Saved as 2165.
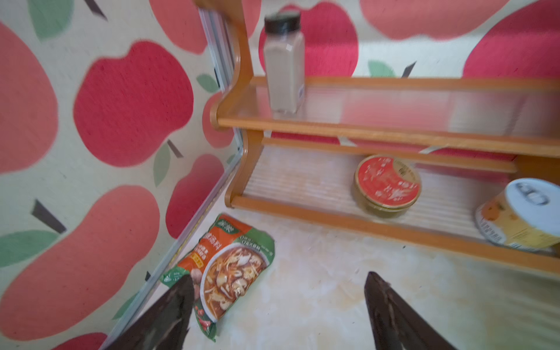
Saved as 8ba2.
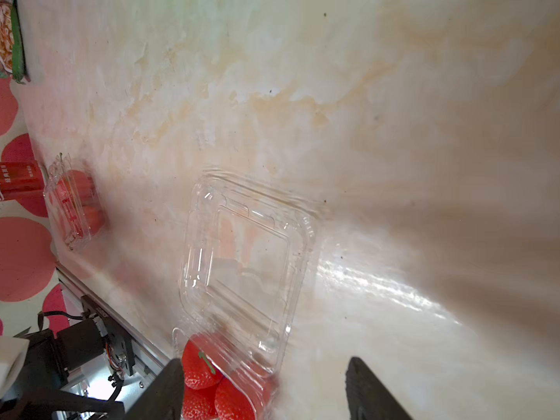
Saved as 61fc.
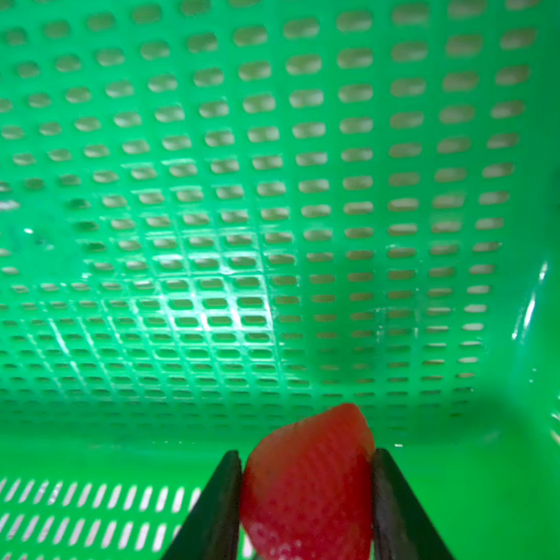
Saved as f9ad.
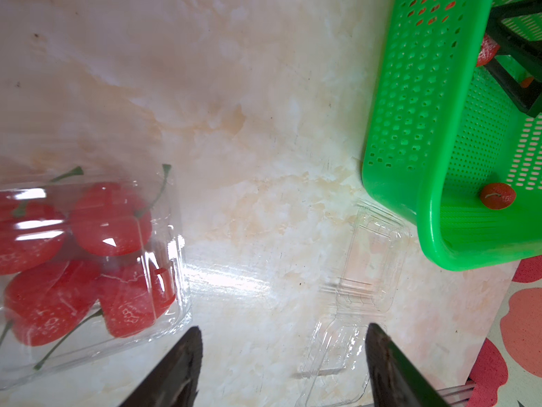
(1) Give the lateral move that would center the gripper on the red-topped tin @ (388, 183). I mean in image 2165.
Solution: Right 7.1 inches
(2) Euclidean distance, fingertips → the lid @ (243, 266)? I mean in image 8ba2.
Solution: Around 3.9 inches
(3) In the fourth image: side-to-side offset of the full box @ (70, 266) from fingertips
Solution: Left 4.4 inches
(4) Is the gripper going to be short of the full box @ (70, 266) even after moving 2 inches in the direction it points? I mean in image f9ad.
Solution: Nope
